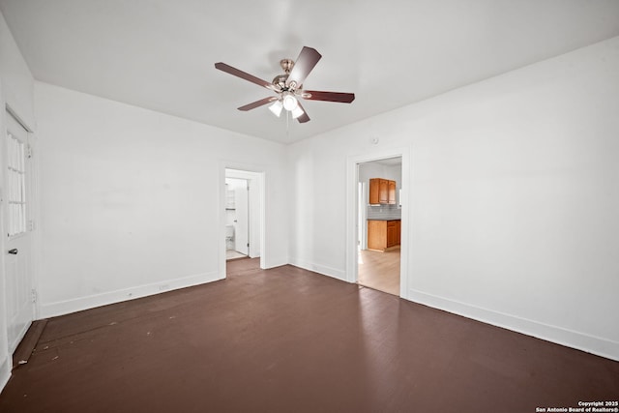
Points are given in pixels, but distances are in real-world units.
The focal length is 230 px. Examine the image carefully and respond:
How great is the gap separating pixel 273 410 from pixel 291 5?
2706 millimetres

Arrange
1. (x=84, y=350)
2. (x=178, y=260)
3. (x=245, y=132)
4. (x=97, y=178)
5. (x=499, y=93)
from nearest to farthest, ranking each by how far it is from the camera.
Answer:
(x=84, y=350)
(x=499, y=93)
(x=97, y=178)
(x=178, y=260)
(x=245, y=132)

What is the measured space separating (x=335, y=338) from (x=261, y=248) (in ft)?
9.40

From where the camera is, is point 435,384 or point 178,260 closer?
point 435,384

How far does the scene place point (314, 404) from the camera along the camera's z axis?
150 centimetres

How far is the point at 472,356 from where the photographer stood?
1.98 metres

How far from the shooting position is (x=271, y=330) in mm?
2404

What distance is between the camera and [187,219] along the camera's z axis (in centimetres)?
368

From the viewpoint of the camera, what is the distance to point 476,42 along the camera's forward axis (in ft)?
6.38

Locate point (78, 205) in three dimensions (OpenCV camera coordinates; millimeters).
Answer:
(-2840, -12, 2811)

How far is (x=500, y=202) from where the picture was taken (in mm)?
2449

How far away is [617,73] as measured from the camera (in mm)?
1904

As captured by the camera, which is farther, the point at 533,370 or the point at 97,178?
the point at 97,178

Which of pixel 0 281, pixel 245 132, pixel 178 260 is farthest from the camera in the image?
pixel 245 132

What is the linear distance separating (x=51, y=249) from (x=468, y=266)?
486 cm

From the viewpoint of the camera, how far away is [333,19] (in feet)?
5.61

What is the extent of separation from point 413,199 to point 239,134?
323cm

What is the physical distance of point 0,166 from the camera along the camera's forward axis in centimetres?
166

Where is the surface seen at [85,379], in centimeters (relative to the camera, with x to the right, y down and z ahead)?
(-168, 130, 171)

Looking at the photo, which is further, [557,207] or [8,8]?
[557,207]

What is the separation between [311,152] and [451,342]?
3625 mm

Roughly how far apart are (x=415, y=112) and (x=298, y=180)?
8.34 feet

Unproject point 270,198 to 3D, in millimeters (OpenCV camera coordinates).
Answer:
(-826, -163, 4812)
